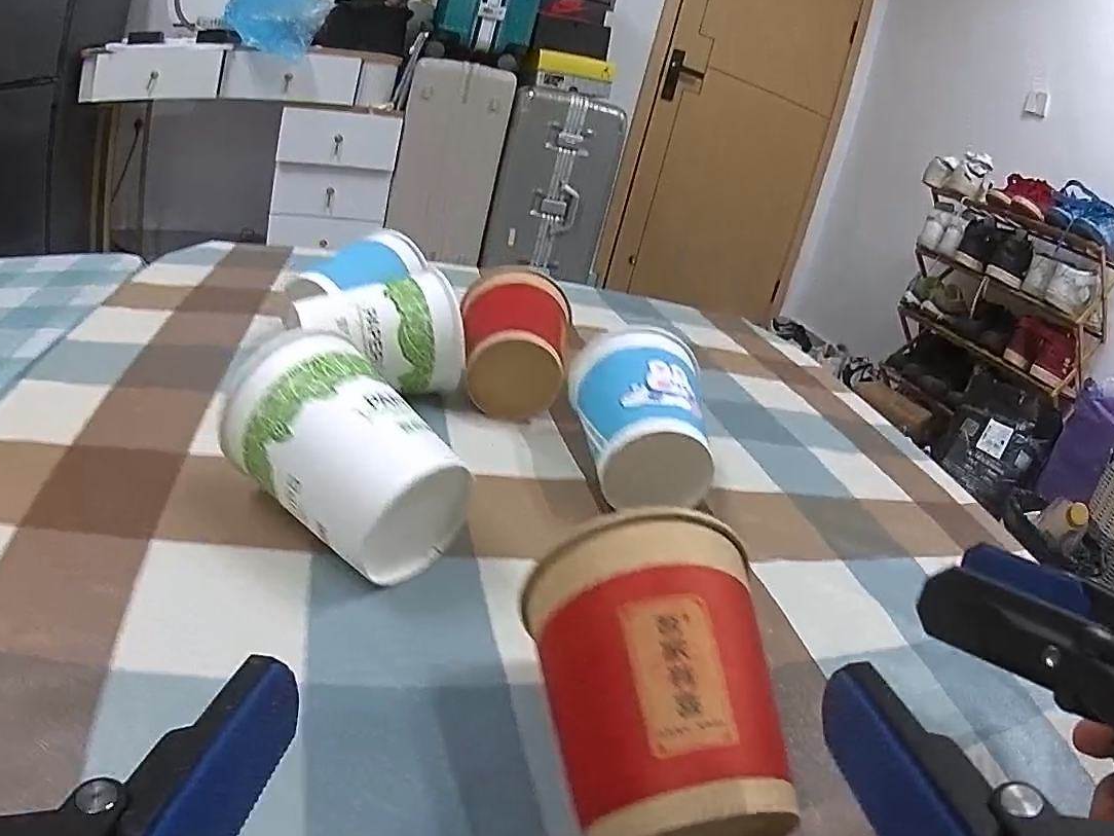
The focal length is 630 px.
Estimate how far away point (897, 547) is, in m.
0.404
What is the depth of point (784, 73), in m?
2.436
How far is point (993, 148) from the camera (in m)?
1.873
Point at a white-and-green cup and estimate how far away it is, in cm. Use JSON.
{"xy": [345, 455], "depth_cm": 23.1}
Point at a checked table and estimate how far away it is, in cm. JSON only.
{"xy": [63, 552], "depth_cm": 21.3}
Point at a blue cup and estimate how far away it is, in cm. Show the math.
Position in the image: (648, 413)
Opposite edges: (583, 430), (703, 410)
Size in pixels = sqrt((703 - 583)**2 + (430 - 410)**2) = 122 px
Actual size ~ 6.6 cm
Distance from the camera = focal length * actual size / size in pixels = 630 * 6.6 / 122 = 34.1 cm
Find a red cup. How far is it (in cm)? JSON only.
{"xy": [664, 698], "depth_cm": 14.8}
